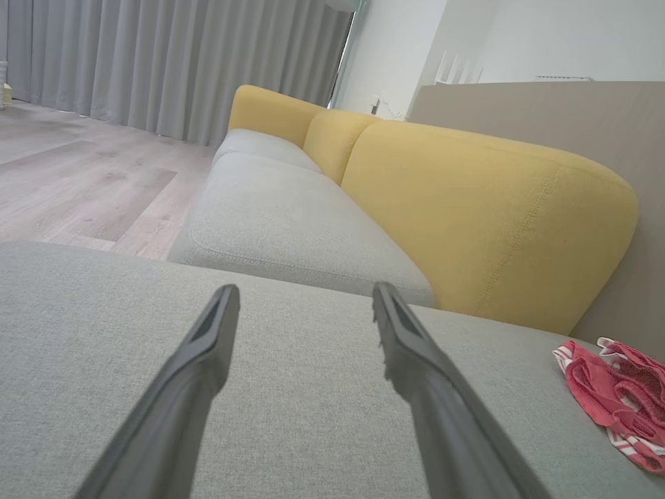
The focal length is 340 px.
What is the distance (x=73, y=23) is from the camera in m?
2.874

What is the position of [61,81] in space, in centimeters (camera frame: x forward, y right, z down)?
(299.7, -257.3, -161.5)

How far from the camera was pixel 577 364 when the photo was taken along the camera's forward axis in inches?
17.47

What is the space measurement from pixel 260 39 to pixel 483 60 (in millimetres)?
2369

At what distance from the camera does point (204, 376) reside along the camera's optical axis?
7.1 centimetres

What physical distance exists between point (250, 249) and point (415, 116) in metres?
1.552

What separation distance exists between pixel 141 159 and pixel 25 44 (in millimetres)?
2007

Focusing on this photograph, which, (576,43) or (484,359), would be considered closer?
(484,359)

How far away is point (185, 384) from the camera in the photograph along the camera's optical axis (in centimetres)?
6.6

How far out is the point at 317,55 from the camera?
3507 millimetres

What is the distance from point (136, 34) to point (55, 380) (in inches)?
153.37

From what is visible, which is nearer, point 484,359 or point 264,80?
point 484,359

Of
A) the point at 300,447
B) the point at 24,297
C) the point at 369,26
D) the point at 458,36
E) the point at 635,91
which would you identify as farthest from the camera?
the point at 369,26

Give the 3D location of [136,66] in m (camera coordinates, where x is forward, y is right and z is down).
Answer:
(3.117, -1.880, -1.759)

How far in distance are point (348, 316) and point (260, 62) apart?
363.1 centimetres

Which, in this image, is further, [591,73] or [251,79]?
[251,79]

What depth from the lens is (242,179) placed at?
39.65 inches

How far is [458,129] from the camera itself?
1.482 meters

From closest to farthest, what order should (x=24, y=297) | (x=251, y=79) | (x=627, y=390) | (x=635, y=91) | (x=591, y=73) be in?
(x=24, y=297) → (x=627, y=390) → (x=635, y=91) → (x=591, y=73) → (x=251, y=79)

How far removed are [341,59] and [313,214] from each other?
327.8cm

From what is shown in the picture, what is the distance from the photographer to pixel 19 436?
18.0 centimetres

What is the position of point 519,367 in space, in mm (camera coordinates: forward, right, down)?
(445, 241, 153)

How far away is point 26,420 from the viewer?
0.190 meters
